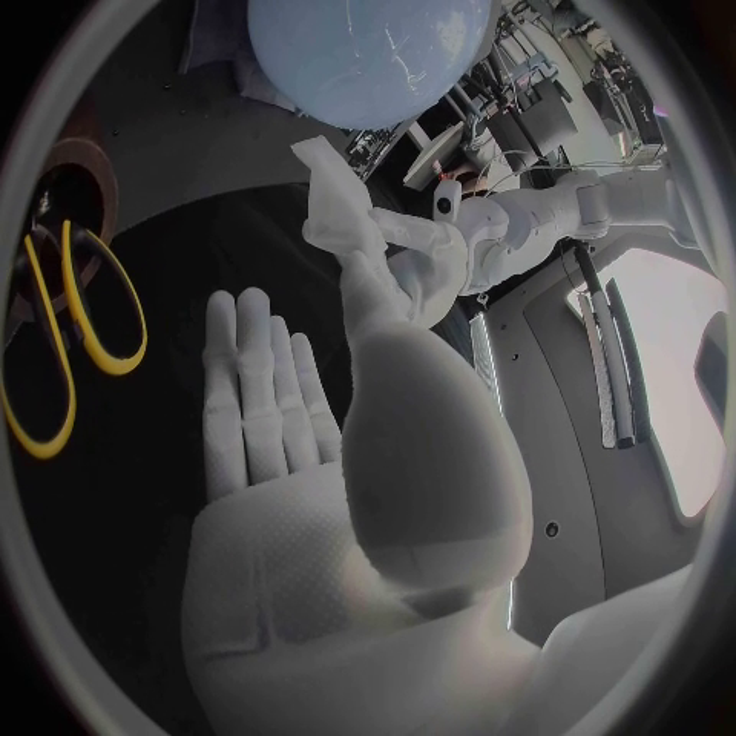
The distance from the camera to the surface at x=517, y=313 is 1.998 metres.
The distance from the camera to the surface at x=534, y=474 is 1.045 metres.
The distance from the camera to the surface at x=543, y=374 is 1.354 metres.
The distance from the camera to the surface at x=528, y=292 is 1.995 metres.
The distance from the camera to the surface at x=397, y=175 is 2.185 metres.
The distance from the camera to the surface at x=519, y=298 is 2.085 metres.
